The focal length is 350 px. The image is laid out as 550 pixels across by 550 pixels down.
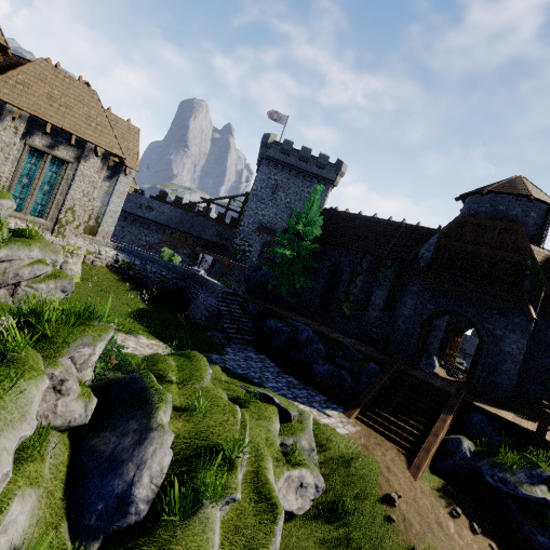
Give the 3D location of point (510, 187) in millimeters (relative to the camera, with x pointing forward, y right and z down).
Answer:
(21452, 15002, -5638)

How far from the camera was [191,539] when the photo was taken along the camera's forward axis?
664 cm

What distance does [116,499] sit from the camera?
255 inches

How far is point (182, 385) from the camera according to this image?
10321mm

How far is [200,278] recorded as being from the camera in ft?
75.1

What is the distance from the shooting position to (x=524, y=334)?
16.9 metres

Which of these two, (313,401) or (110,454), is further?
(313,401)

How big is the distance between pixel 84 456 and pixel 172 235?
4067cm

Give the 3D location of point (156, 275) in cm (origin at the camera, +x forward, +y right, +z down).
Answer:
(2321, -791, -10)

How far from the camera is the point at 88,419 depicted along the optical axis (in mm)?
7408

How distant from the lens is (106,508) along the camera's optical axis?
6.41 metres

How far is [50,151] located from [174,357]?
13.9 meters

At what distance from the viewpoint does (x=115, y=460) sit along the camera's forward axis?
687 centimetres

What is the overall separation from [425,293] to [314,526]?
13731 millimetres

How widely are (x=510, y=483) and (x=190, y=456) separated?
11.3 metres

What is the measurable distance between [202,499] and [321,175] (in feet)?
138

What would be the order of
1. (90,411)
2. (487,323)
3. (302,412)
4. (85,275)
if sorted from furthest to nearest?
(85,275), (487,323), (302,412), (90,411)

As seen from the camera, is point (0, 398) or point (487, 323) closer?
point (0, 398)

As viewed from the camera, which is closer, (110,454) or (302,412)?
(110,454)

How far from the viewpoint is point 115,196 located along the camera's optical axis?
78.5 ft

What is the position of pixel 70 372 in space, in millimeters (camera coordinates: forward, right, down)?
(7427, -4241, 1982)

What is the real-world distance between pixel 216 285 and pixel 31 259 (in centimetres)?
1004

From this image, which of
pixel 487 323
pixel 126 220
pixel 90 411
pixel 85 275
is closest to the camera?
pixel 90 411
